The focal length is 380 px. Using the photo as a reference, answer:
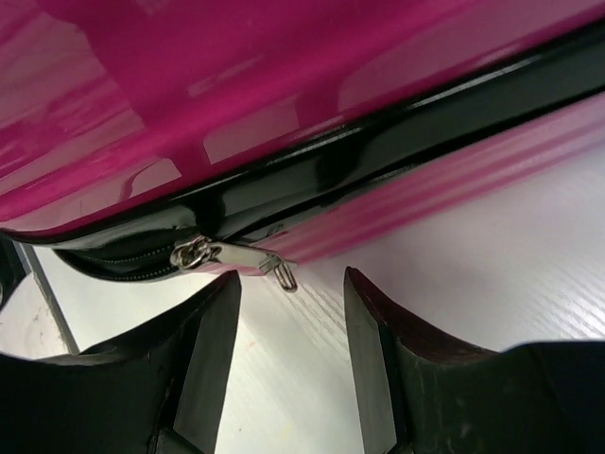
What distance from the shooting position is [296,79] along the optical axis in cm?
6.2

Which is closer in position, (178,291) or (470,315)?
(470,315)

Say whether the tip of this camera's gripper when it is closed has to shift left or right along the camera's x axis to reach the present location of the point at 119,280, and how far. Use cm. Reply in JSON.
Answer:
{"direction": "left", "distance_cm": 5.2}

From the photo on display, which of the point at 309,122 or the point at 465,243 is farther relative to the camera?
the point at 465,243

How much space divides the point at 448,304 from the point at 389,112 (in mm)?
136

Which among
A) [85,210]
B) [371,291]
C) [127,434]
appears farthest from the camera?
[371,291]

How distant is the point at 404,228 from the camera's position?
200mm

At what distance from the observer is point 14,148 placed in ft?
0.215

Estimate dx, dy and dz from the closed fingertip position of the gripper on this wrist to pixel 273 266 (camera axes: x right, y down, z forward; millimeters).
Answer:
(-7, -3, 3)

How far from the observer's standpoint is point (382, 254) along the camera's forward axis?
0.203 m

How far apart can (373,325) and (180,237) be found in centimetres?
5.6

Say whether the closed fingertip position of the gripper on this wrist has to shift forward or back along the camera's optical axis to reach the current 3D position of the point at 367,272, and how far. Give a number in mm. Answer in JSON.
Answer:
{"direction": "forward", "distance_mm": 56}

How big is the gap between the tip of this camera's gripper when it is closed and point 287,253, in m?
0.027

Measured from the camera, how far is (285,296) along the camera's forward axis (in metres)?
0.225

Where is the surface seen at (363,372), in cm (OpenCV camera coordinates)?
(1.6, 4.1, 10.4)

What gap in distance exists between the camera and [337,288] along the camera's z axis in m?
0.211

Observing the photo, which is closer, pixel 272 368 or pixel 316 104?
pixel 316 104

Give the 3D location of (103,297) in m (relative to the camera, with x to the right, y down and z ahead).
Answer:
(-0.160, 0.057, 0.298)

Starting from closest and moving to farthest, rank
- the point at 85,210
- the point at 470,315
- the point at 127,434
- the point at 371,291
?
the point at 127,434 → the point at 85,210 → the point at 371,291 → the point at 470,315

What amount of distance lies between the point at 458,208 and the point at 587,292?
0.211 feet

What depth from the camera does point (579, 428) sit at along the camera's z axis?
29 mm

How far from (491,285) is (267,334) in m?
0.126

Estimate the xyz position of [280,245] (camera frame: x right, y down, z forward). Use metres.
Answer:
(-0.010, 0.008, 0.154)

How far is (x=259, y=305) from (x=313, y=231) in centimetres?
10.0

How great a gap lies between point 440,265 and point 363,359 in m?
0.100

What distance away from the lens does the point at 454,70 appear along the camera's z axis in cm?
6.7

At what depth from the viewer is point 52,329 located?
1.036 ft
